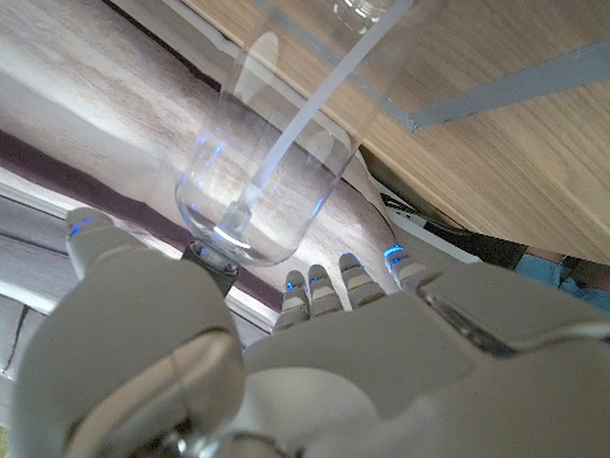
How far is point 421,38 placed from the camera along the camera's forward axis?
0.170m

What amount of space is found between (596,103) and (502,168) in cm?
9.8

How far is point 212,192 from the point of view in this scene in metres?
0.122

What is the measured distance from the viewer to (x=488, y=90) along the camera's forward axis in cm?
17.8

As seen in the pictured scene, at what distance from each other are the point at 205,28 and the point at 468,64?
272 millimetres

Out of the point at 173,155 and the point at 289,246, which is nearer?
the point at 289,246

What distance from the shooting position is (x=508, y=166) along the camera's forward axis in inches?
9.29

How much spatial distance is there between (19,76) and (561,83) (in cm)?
42.9

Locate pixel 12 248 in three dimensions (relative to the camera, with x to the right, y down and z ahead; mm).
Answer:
(-373, 23, 316)

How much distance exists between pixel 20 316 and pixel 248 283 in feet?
1.147

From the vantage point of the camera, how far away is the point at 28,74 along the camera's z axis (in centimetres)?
25.8

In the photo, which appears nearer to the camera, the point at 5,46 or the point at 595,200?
the point at 595,200

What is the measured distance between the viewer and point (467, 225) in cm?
43.4

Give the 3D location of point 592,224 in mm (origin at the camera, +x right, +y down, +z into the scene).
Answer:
(214, -2, 242)

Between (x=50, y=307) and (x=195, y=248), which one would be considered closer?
(x=195, y=248)

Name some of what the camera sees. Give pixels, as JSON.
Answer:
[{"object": "dispenser bottle", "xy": [276, 166]}]

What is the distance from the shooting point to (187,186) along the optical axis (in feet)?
0.406

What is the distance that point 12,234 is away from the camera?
30.7cm
